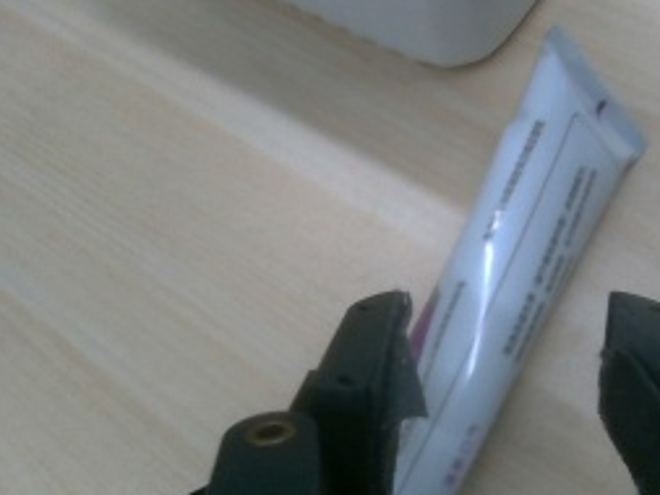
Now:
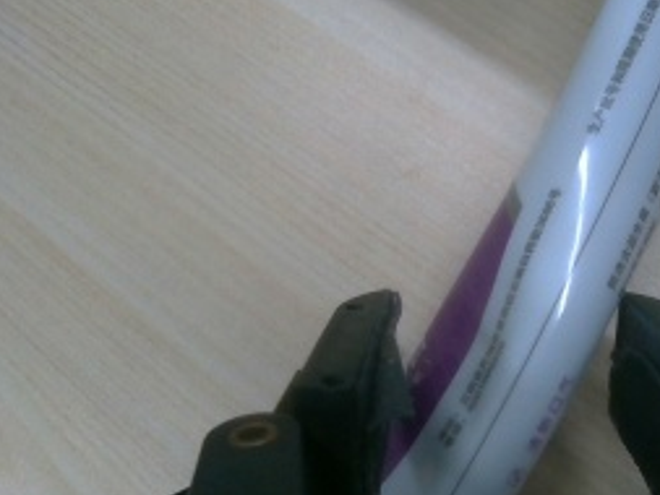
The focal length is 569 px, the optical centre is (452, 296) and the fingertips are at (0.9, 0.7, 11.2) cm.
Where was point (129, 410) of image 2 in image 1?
[126, 484]
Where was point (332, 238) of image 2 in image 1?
[301, 331]
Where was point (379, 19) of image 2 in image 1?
[340, 162]
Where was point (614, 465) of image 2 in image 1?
out of view
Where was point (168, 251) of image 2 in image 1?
[167, 348]
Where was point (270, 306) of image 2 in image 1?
[249, 389]
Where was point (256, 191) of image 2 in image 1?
[241, 297]
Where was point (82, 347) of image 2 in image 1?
[90, 432]
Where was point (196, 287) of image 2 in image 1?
[189, 377]
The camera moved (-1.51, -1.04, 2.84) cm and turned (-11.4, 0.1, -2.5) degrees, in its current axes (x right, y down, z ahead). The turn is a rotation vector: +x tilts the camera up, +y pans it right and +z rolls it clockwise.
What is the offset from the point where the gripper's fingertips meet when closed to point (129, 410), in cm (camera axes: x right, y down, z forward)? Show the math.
Same point in image 1: (126, 484)
Lens distortion: small
Corrected for the turn = (126, 484) rotated by (11.4, -0.1, 2.5) degrees = (133, 351)
Shift in y = 351 - 410 = -59 px
Pixels from centre = 351 - 296 = 55 px
Depth = (focal length * move down - pixels from centre * move ahead) / shift = (569 * (-1.04) - 55 * 2.84) / (-59) = (-591.76 - 156.2) / (-59) = -747.96 / (-59) = 12.7 cm
Right of the camera = (x - centre x) * depth / focal length = (129 - 452) * 12.7 / 569 = -7.2 cm
Down from the camera = (y - centre y) * depth / focal length = (410 - 296) * 12.7 / 569 = 2.5 cm
Offset = (right, down, depth) - fingertips = (-7.2, 2.5, 12.7) - (0.9, 0.7, 11.2) = (-8.1, 1.8, 1.5) cm
Is that point where the fingertips would close? no
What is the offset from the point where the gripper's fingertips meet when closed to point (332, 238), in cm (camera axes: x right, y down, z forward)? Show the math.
Same point in image 1: (301, 331)
Lens distortion: small
Corrected for the turn = (301, 331) rotated by (11.4, -0.1, 2.5) degrees = (300, 211)
Shift in x = 300 - 332 = -32 px
Pixels from centre = 300 - 452 = -152 px
Depth = (focal length * move right - pixels from centre * move ahead) / shift = (569 * (-1.51) - (-152) * 2.84) / (-32) = (-859.19 - (-431.68)) / (-32) = -427.51 / (-32) = 13.4 cm
Right of the camera = (x - centre x) * depth / focal length = (332 - 452) * 13.4 / 569 = -2.8 cm
Down from the camera = (y - centre y) * depth / focal length = (238 - 296) * 13.4 / 569 = -1.4 cm
Offset = (right, down, depth) - fingertips = (-2.8, -1.4, 13.4) - (0.9, 0.7, 11.2) = (-3.7, -2.1, 2.2) cm
Is that point where the fingertips would close? no
